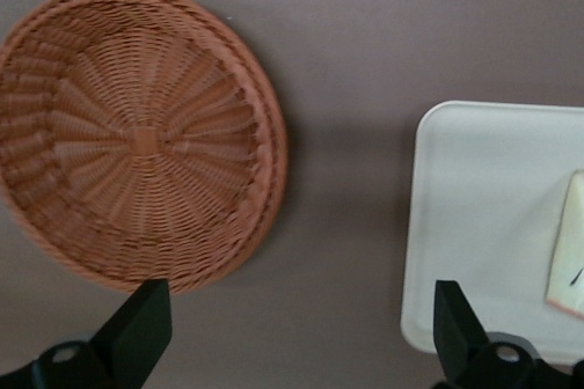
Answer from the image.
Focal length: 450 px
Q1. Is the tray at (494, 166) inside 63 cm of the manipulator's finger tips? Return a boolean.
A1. True

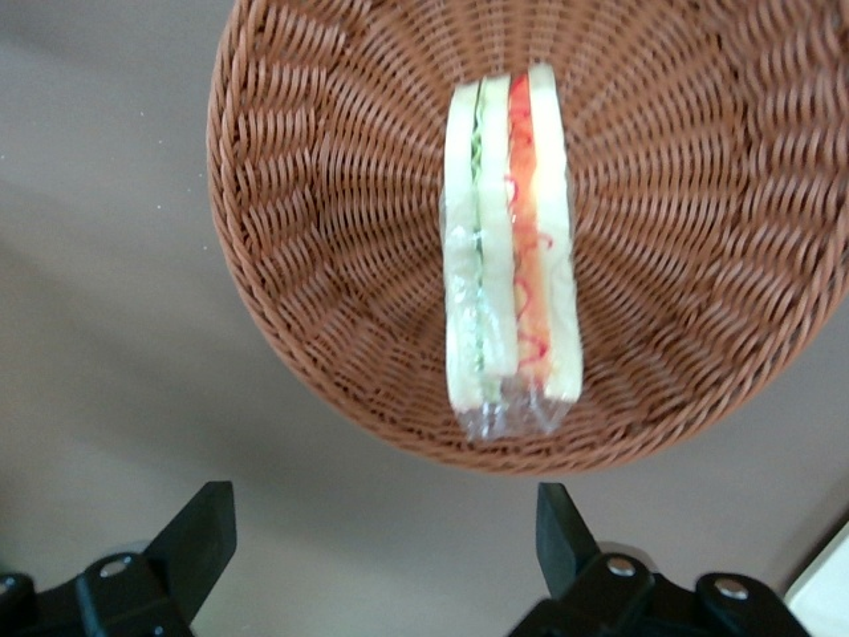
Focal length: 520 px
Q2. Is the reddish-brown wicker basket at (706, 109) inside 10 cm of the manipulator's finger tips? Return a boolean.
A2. False

